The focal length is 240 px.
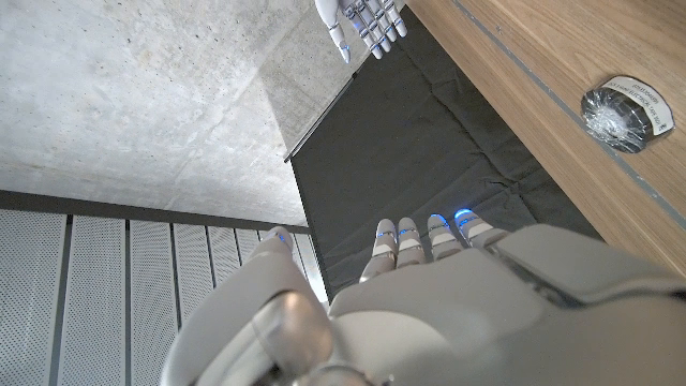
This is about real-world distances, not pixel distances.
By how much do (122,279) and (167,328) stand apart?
290 mm

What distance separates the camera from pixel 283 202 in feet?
5.927

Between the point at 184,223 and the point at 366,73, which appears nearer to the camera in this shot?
the point at 366,73

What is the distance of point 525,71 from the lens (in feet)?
1.260

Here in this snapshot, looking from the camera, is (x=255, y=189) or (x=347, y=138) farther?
(x=255, y=189)

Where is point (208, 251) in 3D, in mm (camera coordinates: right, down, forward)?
(-847, 268, 1483)

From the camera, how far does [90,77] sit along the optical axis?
75.8cm

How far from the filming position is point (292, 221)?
2.125m

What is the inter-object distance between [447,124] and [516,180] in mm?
261

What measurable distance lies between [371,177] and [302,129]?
527mm

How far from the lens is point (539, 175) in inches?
24.03

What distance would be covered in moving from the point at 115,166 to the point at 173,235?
1.474ft

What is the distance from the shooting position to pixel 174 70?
0.832 meters

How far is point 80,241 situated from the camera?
103.6cm

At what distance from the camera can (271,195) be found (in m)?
1.677

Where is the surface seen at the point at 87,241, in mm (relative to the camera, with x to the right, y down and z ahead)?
(-1137, 151, 1052)

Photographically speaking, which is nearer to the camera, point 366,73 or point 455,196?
point 455,196
